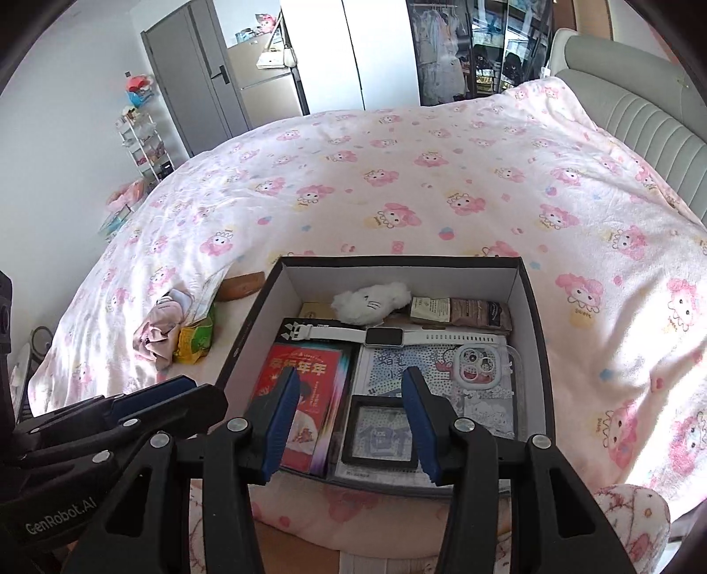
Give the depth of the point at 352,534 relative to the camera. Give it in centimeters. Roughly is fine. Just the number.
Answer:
21
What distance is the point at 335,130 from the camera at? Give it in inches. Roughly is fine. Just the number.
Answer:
33
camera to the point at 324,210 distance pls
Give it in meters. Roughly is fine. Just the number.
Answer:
0.53
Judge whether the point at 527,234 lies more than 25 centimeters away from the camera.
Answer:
yep
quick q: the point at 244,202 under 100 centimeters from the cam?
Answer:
yep
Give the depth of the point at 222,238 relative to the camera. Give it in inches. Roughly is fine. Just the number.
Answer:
21
